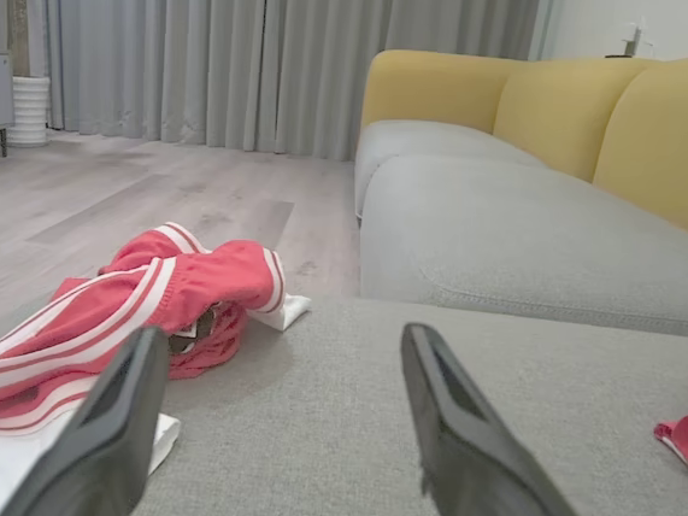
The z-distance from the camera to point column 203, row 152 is 356.2 centimetres.
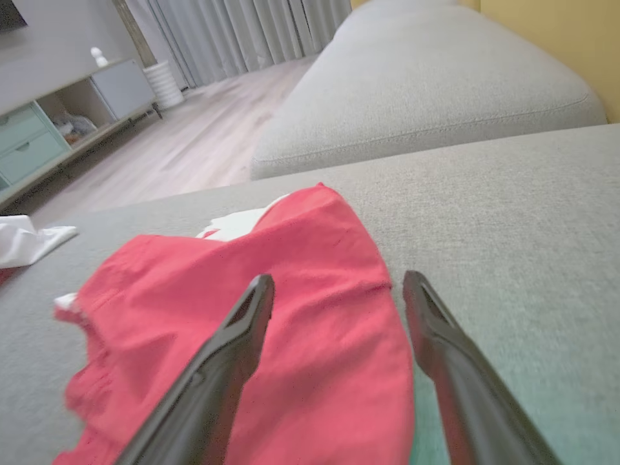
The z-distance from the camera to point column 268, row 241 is 15.1 centimetres.
